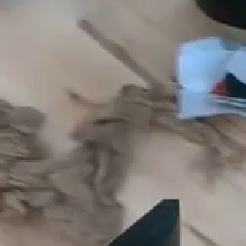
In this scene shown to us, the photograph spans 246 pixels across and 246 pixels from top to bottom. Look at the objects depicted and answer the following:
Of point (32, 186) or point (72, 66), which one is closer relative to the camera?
point (32, 186)

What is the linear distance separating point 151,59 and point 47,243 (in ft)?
0.58

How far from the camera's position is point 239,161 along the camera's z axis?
1.189ft

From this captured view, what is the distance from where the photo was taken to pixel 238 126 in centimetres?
37.4

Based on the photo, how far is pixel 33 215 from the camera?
36.7 centimetres

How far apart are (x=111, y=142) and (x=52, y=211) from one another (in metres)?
0.07

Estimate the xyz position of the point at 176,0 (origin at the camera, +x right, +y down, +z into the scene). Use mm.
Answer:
(51, -114, 432)

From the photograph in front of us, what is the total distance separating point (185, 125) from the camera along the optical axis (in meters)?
0.38

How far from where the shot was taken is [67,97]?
0.41 m

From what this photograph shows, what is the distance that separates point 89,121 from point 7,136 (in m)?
0.06

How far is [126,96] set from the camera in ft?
1.28

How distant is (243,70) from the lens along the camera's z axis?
1.221 feet

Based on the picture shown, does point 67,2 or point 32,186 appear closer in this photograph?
point 32,186

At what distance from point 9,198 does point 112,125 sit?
0.09m

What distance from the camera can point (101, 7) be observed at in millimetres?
439

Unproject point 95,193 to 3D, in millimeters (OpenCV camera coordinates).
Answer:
(-19, 53, 351)

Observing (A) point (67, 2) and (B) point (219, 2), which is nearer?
(B) point (219, 2)
